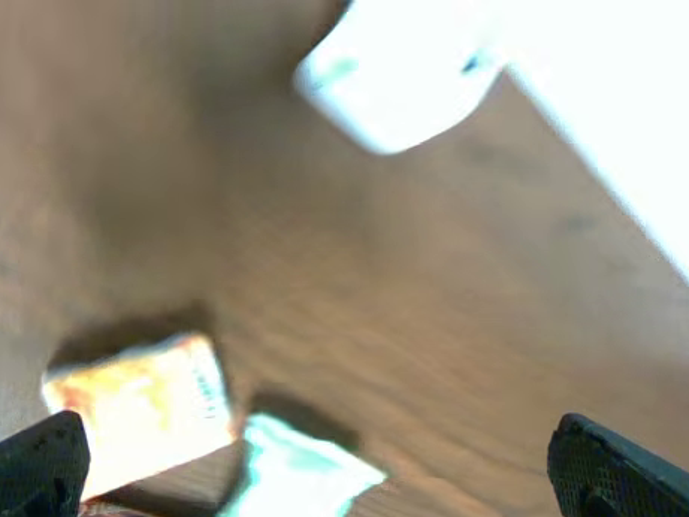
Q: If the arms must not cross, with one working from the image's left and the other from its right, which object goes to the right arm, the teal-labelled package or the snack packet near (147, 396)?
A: the teal-labelled package
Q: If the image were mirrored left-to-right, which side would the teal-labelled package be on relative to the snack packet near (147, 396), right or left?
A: left
